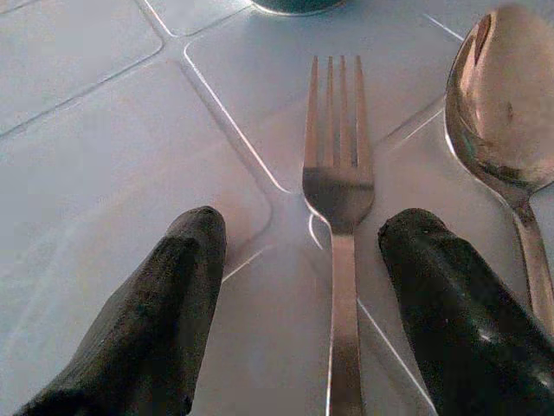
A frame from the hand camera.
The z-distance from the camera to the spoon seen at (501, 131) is 4 in.
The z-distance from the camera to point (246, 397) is 3 in.
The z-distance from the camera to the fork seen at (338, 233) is 4 in.
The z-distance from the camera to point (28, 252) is 4 in.
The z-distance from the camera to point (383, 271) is 4 in.
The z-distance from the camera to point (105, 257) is 4 in.
